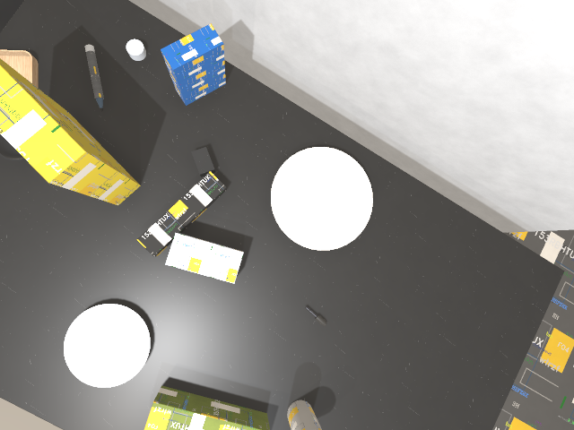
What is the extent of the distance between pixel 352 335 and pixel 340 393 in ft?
0.400

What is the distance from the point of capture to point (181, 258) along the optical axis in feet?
2.274

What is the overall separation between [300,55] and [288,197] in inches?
13.38

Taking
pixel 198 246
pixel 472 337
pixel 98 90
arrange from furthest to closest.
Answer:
pixel 472 337 > pixel 98 90 > pixel 198 246

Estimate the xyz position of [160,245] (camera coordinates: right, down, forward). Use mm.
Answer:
(-244, 60, 729)

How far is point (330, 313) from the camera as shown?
0.802 m

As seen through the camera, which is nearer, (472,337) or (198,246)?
(198,246)

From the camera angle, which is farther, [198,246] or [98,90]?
[98,90]

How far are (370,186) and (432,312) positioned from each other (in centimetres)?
31.0

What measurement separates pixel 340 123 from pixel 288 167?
36.9cm

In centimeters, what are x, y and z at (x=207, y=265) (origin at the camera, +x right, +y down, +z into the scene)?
(-14.6, 9.3, 69.8)

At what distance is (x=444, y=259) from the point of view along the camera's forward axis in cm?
84.6

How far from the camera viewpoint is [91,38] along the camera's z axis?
30.61 inches

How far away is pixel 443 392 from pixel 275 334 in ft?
1.283

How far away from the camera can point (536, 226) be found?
3.376 ft

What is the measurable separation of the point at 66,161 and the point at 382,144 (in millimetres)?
818

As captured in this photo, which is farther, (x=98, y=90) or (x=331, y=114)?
(x=331, y=114)

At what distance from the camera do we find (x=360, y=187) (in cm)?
81.6

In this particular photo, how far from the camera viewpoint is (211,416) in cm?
68.2

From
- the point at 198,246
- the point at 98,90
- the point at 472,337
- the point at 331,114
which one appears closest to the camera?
the point at 198,246

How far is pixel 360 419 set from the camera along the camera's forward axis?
0.794 meters

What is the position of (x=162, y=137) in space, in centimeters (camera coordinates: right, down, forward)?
(-25.7, -16.0, 78.2)

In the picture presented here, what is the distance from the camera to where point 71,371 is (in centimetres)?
70.6
